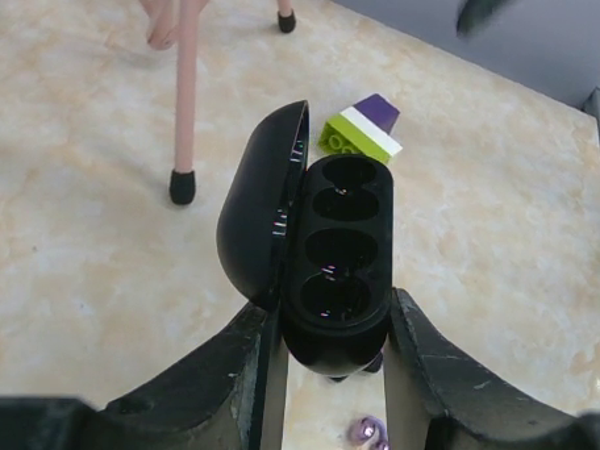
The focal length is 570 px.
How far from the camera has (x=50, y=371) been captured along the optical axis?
1.135 feet

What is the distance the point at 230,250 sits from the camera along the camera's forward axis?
11.6 centimetres

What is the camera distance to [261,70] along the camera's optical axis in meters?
0.579

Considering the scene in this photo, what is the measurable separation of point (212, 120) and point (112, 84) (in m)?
0.091

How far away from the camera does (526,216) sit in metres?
0.548

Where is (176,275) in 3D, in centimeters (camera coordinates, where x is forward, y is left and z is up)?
(40.9, 8.7, -3.6)

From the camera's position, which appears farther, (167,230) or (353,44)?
(353,44)

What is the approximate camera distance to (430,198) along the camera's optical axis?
0.528 meters

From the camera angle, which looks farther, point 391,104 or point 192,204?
point 391,104

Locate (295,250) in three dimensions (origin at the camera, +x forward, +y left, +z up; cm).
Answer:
(12.7, 0.1, -0.6)

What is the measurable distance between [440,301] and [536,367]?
0.297ft

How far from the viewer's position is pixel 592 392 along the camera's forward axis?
43.6 cm

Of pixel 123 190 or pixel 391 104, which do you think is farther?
pixel 391 104

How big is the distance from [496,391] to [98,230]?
1.236 ft

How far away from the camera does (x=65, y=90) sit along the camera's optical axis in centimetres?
49.2

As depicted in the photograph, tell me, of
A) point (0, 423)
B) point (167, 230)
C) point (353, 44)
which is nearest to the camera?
point (0, 423)

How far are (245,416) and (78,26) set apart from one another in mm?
550

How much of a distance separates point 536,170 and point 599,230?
3.55 inches

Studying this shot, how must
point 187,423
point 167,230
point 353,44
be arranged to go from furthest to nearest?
point 353,44, point 167,230, point 187,423

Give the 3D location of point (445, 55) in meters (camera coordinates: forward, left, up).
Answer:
(0.696, -0.181, 0.210)

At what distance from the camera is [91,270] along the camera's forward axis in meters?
0.394

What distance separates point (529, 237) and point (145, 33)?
422 millimetres

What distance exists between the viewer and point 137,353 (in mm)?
367
